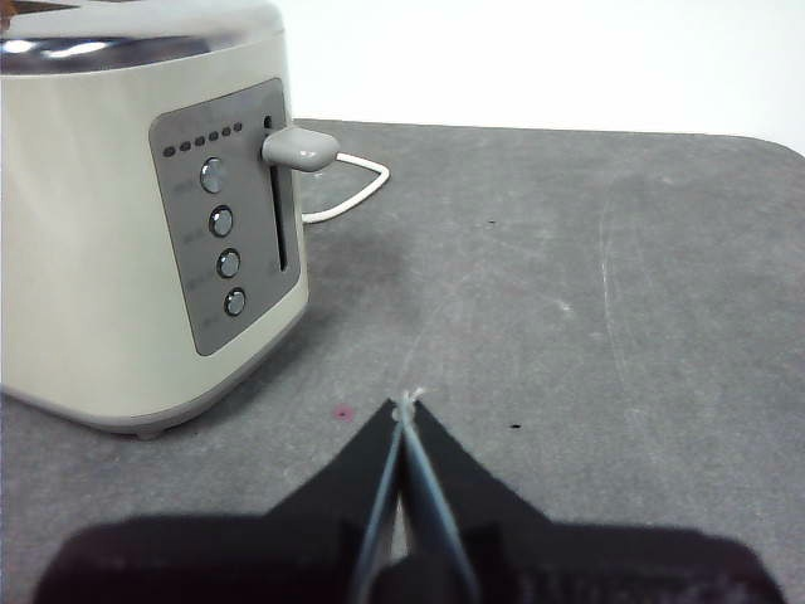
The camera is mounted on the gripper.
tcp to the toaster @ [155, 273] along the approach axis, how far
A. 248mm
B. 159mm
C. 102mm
C
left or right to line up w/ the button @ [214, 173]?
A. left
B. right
A
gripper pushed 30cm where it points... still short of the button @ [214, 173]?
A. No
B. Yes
A
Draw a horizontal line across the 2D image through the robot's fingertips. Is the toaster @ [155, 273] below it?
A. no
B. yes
A
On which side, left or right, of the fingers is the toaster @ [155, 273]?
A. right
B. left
B
